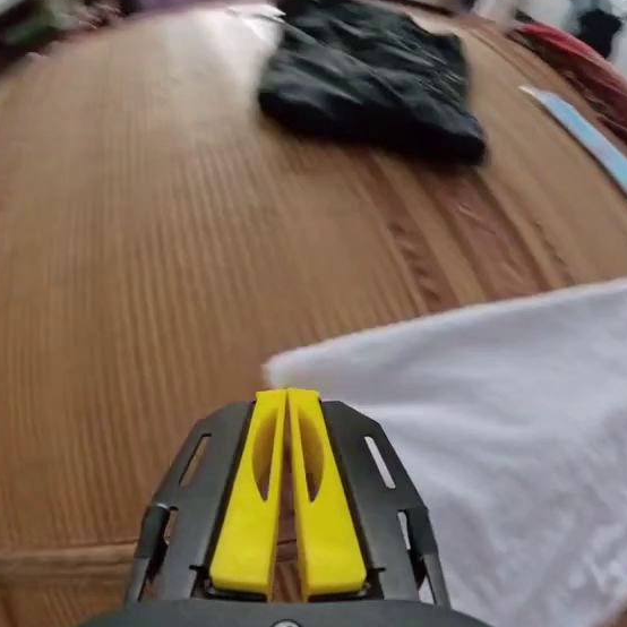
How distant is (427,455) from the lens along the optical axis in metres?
0.132

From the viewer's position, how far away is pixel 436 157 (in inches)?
8.96

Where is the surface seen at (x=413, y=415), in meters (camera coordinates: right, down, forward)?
(0.047, 0.045, 0.139)

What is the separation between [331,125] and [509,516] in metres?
0.277

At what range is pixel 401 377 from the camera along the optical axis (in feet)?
0.478

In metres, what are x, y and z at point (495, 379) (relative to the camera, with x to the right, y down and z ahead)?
(0.095, 0.029, 0.149)

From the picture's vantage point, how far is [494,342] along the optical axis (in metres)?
0.159

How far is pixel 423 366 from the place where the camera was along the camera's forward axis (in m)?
0.150

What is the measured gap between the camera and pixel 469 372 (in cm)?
15.0

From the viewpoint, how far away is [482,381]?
148 mm

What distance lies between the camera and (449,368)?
15.1 cm

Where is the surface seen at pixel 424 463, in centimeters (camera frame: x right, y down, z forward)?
(5.3, 6.6, 13.0)

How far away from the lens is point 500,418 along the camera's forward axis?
5.57 inches
